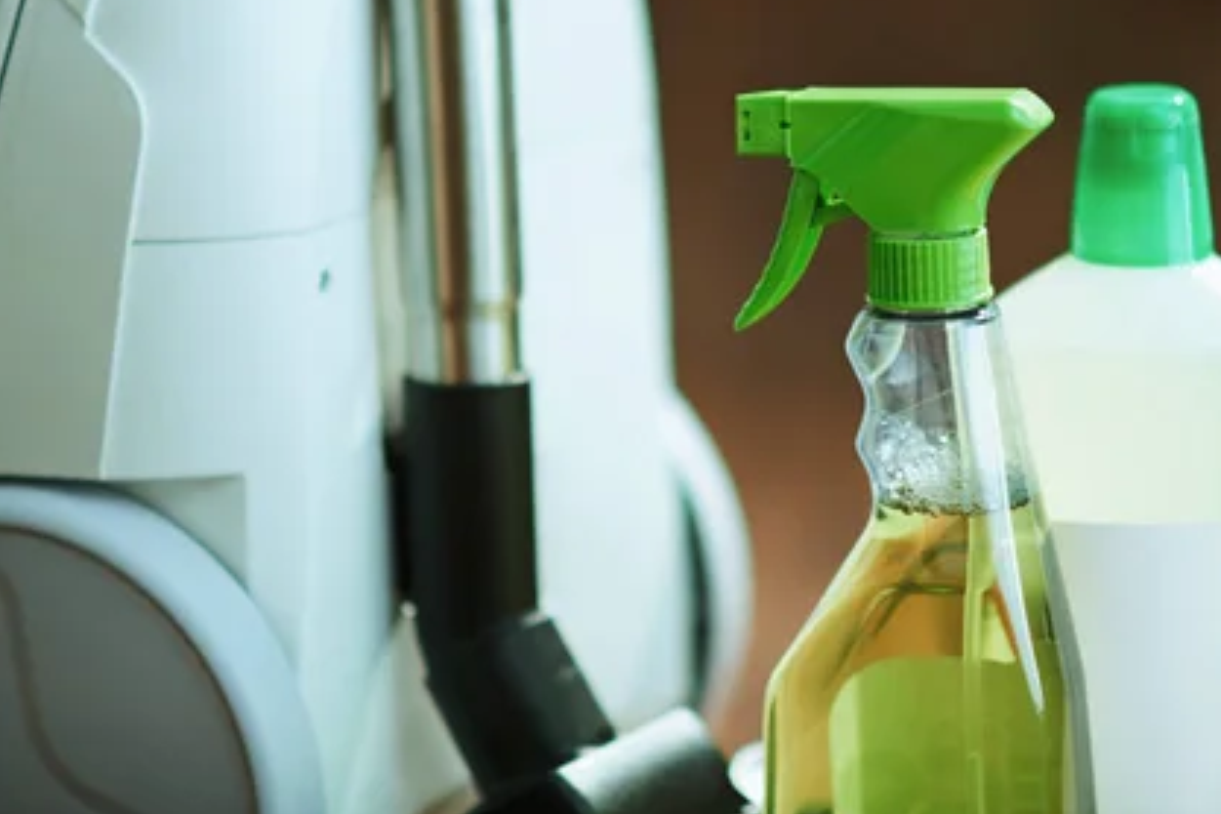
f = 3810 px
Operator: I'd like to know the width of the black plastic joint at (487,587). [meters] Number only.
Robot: 0.043
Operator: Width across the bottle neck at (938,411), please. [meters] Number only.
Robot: 0.047
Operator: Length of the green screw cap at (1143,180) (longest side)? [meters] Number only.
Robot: 0.056
